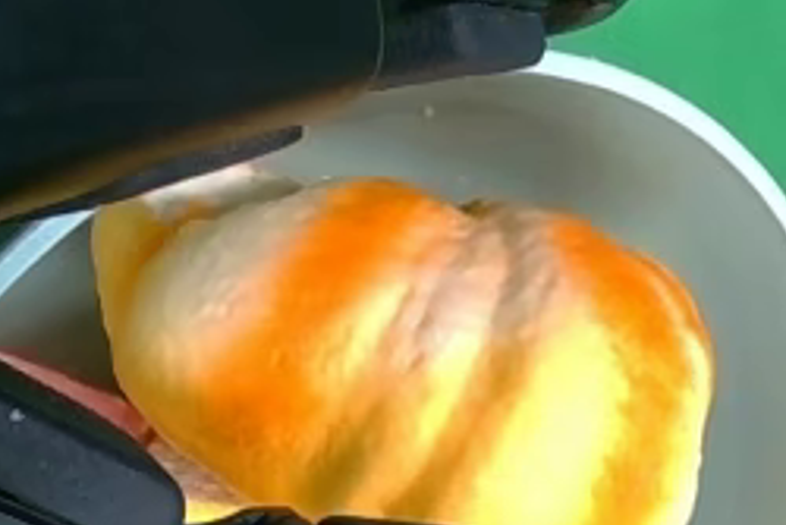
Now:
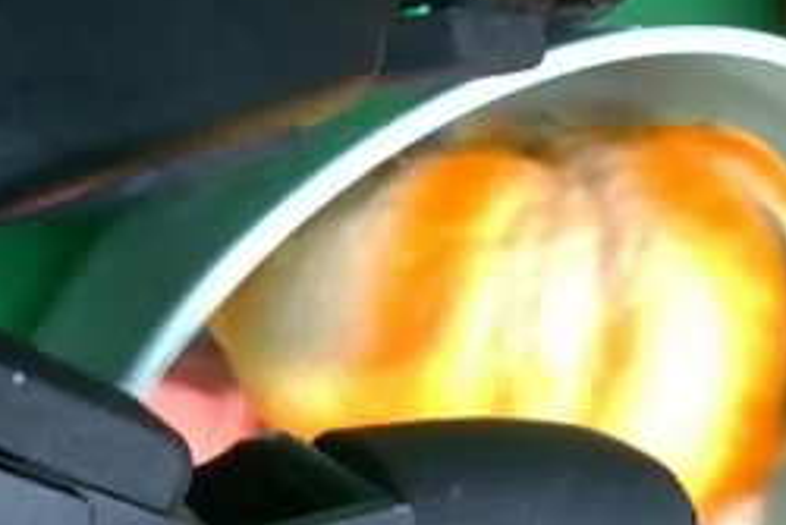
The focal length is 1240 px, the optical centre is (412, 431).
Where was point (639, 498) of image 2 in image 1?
moved
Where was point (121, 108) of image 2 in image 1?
on the gripper
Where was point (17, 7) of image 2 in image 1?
on the gripper
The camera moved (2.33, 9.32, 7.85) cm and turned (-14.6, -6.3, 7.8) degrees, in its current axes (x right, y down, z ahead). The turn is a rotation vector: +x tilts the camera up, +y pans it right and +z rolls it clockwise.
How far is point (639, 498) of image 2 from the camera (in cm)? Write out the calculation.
Same point in image 1: it moved, so can't triangulate
Estimated depth ≈ 14.8 cm
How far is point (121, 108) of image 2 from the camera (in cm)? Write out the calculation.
Same point in image 1: it moves with the camera, so can't triangulate
Estimated depth ≈ 8.4 cm
